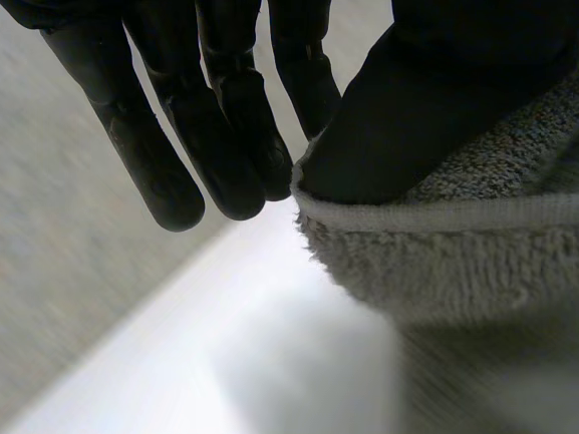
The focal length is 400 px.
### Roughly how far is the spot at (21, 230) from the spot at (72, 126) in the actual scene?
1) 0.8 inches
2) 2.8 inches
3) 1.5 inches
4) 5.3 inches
4

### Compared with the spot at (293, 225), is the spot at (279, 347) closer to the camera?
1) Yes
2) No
1

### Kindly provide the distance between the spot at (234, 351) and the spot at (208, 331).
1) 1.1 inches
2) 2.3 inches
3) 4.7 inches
2

